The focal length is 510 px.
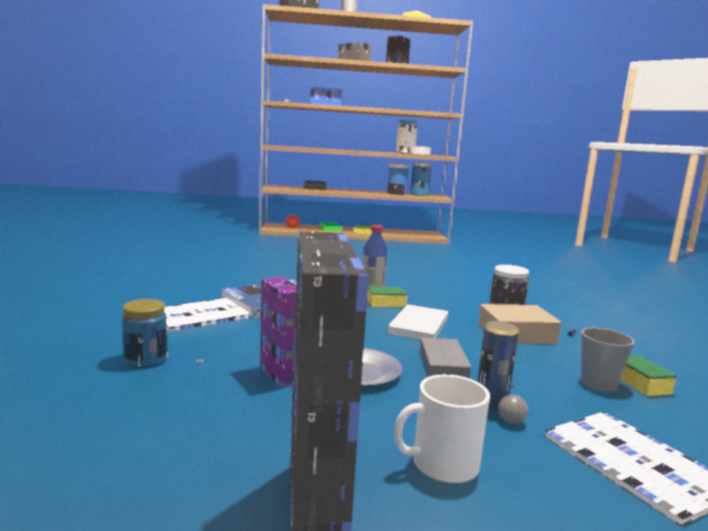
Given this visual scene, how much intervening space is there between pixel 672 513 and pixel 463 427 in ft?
0.827

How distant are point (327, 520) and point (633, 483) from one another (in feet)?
1.361

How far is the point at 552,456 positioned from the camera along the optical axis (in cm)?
69.6

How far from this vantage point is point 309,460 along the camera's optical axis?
0.432m

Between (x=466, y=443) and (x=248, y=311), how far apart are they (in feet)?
2.213

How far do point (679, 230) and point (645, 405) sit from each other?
4.982 ft

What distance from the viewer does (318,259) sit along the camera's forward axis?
439mm

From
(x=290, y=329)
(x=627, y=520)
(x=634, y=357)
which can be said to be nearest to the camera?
(x=627, y=520)

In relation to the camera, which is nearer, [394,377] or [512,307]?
[394,377]

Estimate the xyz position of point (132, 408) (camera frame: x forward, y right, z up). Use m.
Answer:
(0.751, -0.325, -0.210)

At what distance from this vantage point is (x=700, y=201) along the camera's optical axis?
2.326 m

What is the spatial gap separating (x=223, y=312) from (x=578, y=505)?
79.6 centimetres

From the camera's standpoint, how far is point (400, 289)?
4.331 ft

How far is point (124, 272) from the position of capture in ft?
4.779

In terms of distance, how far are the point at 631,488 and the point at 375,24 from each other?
1.933 m

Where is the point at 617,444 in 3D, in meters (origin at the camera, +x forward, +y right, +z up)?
(0.716, 0.369, -0.251)

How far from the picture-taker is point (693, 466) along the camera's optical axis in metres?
0.676

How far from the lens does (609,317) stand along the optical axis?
4.320ft

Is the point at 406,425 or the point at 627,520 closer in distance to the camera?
the point at 627,520

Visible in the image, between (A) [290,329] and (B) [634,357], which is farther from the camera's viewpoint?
(B) [634,357]

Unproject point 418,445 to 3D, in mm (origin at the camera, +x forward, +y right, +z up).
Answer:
(648, 82, -229)

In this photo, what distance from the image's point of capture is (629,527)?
1.872 feet

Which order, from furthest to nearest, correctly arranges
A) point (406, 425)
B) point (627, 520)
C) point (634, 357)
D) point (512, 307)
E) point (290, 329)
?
1. point (512, 307)
2. point (634, 357)
3. point (290, 329)
4. point (406, 425)
5. point (627, 520)
